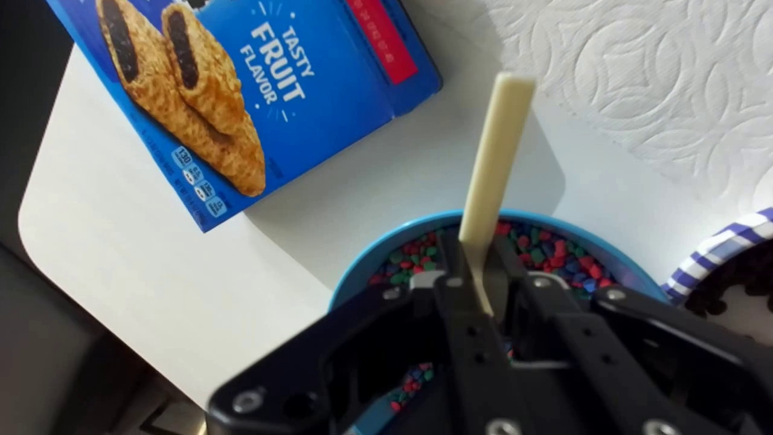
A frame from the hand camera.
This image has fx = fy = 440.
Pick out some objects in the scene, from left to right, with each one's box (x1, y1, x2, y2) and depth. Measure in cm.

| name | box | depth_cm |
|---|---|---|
| blue snack box | [48, 0, 441, 232] | 23.1 |
| blue bowl | [329, 209, 668, 435] | 19.1 |
| white embossed paper towel | [414, 0, 773, 212] | 21.0 |
| blue striped bowl | [661, 208, 773, 305] | 19.0 |

